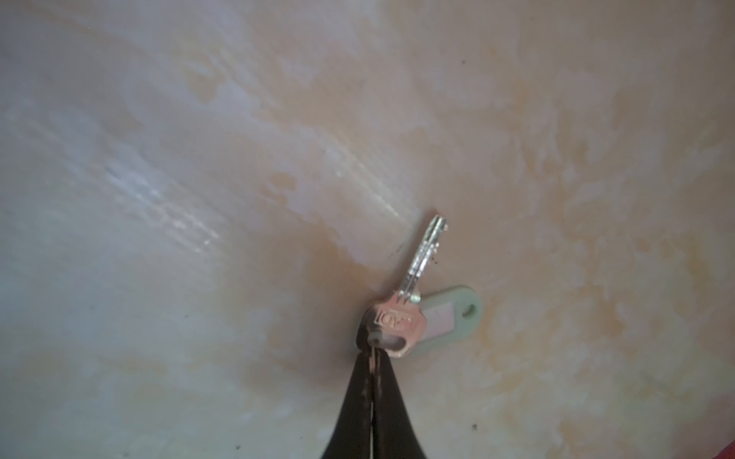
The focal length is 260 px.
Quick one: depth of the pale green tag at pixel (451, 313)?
It's 0.102 metres away.

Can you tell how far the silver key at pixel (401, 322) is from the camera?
Roughly 0.092 metres from the viewpoint.

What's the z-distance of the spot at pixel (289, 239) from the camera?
I'd say 0.076 metres.

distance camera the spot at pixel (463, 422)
0.132 metres, roughly.

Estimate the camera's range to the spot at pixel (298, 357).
Roughly 0.091 metres.

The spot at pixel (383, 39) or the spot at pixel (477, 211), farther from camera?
The spot at pixel (477, 211), by depth.

